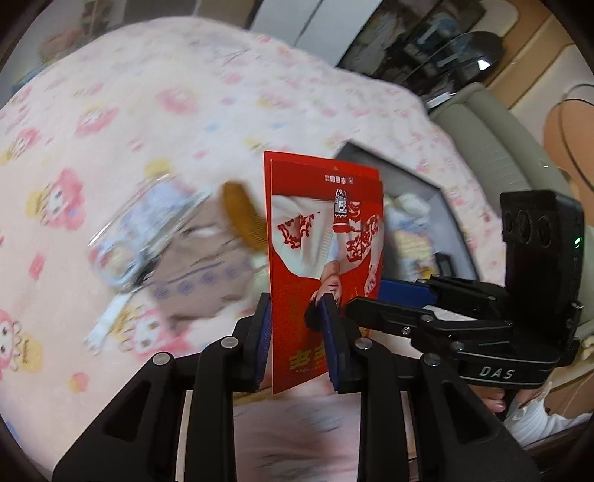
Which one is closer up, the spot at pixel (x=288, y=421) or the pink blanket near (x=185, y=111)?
the spot at pixel (x=288, y=421)
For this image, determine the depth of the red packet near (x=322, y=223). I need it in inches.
around 5.0in
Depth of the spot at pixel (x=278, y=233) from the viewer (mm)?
around 115mm
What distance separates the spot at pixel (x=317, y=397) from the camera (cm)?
around 21.8cm
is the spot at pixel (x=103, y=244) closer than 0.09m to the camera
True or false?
false
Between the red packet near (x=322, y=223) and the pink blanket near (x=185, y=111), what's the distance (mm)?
around 352mm
